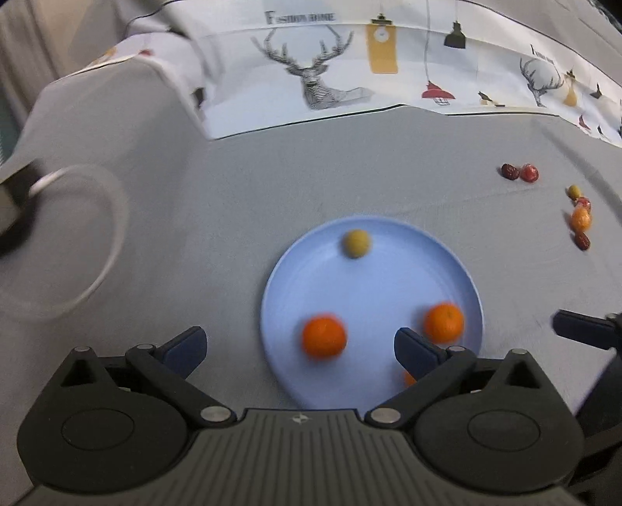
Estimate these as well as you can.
* **pixel <342, 100> depth (meters):** 0.439
* **pixel <434, 140> depth (meters):** 0.389
* **pixel <161, 180> depth (meters):** 0.257
* **pixel <162, 490> depth (meters):** 0.034
* **pixel <340, 112> depth (meters):** 0.425
* **pixel <227, 378> depth (meters):** 0.203
